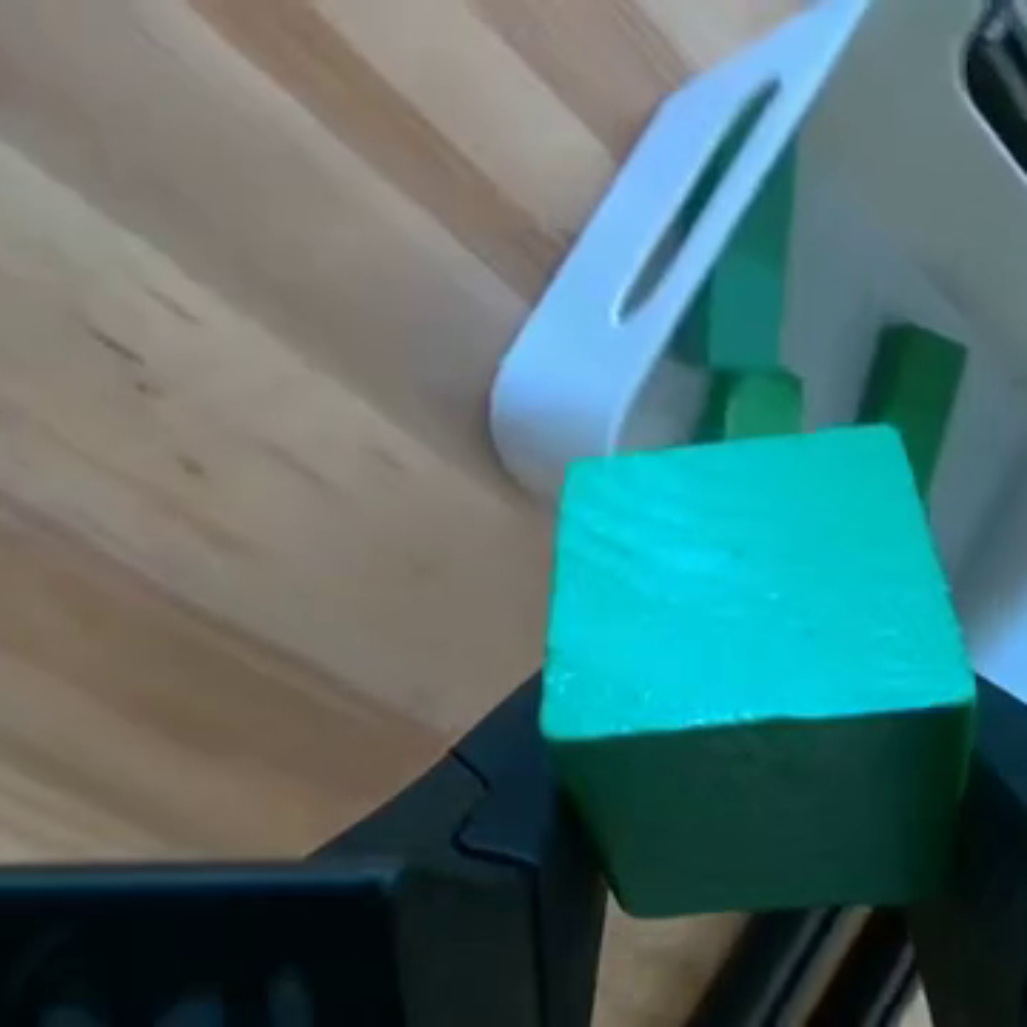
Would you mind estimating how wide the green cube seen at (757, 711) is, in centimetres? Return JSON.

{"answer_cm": 3.1}

